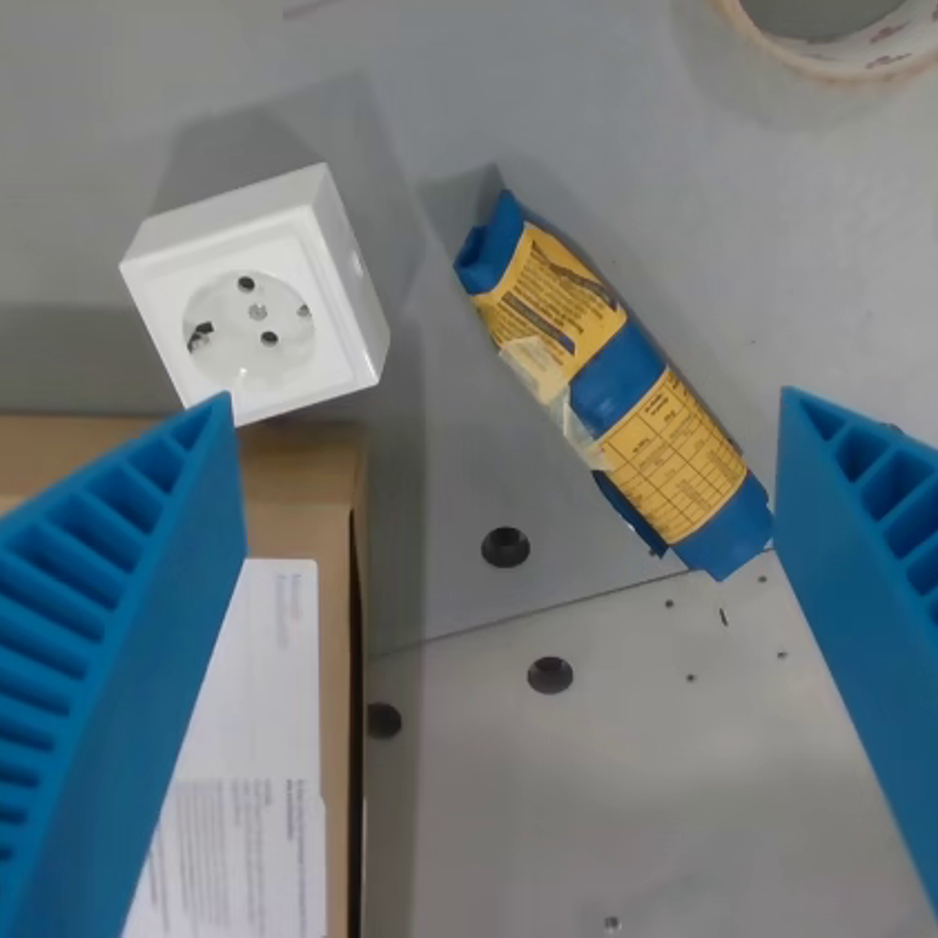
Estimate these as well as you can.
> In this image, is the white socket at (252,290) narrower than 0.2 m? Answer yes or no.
Yes
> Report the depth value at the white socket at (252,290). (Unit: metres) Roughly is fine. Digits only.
0.42
